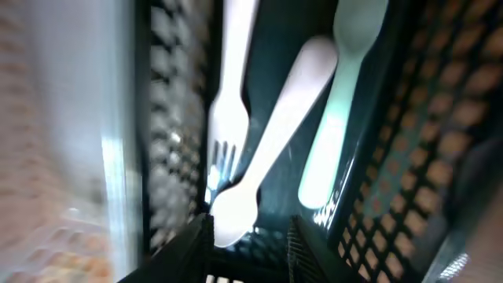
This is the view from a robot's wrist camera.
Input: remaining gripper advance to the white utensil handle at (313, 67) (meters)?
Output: 0.074 m
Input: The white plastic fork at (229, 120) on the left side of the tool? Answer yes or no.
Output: yes
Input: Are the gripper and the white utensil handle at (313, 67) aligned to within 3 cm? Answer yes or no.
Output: no
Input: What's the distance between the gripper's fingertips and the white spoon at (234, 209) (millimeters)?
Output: 87 mm
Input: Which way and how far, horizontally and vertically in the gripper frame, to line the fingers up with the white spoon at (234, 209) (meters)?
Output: 0.011 m to the left, 0.048 m down
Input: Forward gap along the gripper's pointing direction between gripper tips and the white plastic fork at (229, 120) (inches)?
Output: 3.0 in
